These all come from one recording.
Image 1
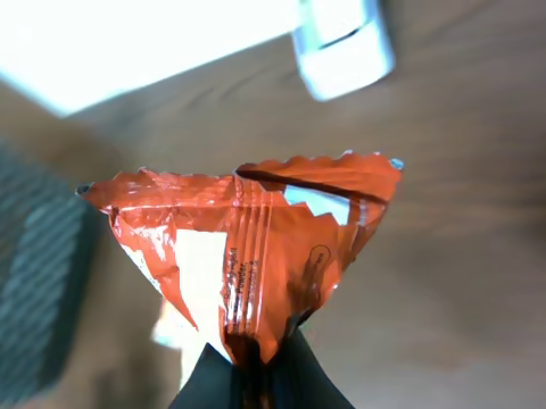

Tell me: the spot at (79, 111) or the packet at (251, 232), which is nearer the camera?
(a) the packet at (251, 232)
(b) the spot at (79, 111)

a

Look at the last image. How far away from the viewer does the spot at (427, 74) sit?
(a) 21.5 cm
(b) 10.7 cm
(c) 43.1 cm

c

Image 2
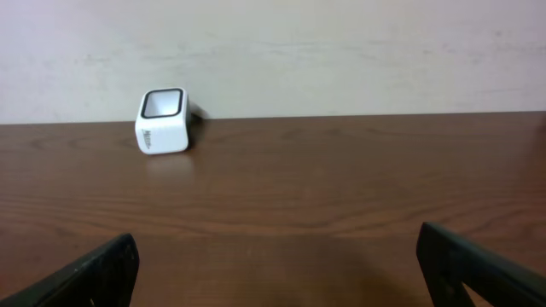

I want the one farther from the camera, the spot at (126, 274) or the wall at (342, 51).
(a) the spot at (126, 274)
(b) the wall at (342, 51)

b

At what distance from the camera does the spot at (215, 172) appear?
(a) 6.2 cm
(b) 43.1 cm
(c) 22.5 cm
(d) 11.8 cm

b

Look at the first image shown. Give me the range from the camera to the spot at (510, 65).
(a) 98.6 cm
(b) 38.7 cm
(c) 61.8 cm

b

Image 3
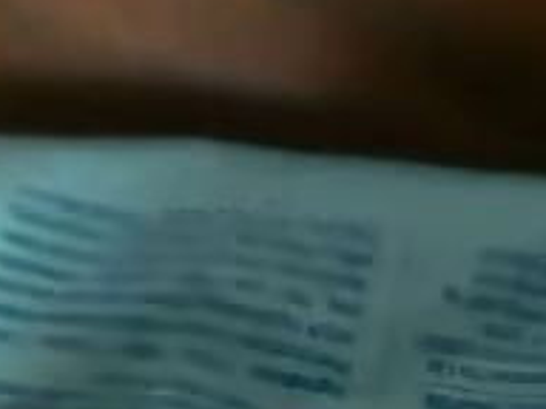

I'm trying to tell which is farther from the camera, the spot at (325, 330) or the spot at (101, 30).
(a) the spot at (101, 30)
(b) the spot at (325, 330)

a

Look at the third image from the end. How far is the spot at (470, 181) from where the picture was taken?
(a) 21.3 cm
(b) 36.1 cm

b

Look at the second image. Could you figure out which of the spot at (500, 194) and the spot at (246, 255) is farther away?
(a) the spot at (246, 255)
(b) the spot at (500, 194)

b

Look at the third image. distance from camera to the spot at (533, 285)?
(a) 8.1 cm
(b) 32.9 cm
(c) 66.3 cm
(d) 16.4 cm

a

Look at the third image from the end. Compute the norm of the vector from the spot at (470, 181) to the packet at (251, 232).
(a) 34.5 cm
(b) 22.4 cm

a

